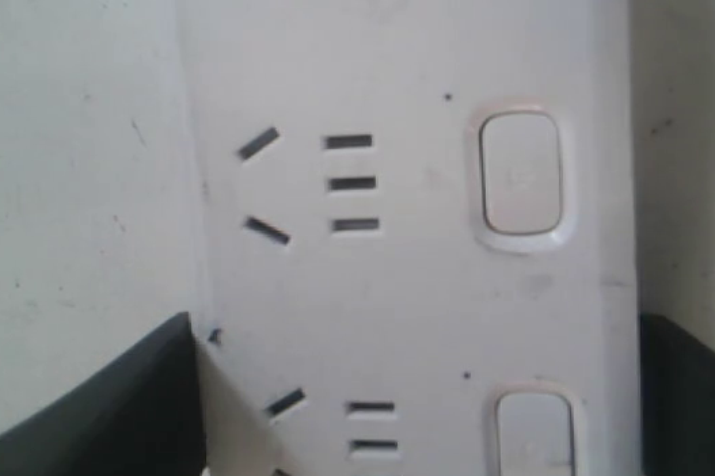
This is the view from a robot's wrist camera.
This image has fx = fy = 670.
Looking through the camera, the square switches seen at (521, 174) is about 9 cm away.
